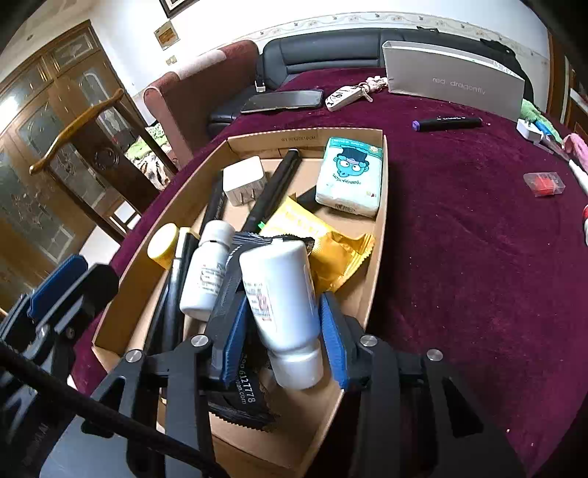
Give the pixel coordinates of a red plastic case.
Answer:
[543, 184]

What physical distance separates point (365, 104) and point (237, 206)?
275 millimetres

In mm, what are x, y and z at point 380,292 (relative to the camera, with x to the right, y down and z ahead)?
(68, 35, 143)

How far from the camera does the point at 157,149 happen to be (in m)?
0.70

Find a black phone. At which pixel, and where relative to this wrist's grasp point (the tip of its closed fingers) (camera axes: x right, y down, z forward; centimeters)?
(283, 100), offset (0.0, -29.8, 23.4)

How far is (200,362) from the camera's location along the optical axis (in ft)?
0.22

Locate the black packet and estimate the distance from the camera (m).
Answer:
[242, 389], 0.095 m

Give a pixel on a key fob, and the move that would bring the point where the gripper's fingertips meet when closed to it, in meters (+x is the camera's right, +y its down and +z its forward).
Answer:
(343,97), offset (0.099, -0.274, 0.181)

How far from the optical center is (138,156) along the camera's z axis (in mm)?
1583

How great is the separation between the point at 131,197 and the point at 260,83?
1146 mm

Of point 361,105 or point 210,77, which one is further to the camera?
point 210,77

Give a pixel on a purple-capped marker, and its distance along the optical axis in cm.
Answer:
(446, 121), 21.8 cm

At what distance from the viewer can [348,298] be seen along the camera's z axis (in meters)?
0.14

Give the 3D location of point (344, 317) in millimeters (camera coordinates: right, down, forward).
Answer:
(27, 33, 92)

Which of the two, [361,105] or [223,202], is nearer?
[223,202]

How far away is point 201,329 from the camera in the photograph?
157 millimetres

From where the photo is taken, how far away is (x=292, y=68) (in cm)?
112.0

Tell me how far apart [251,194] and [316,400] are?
0.616 feet

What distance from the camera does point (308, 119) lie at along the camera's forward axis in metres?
0.32

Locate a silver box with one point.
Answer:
(454, 78)

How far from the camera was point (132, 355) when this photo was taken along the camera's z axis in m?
0.06

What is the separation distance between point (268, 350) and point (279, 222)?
3.50 inches

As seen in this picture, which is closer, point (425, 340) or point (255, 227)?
point (425, 340)
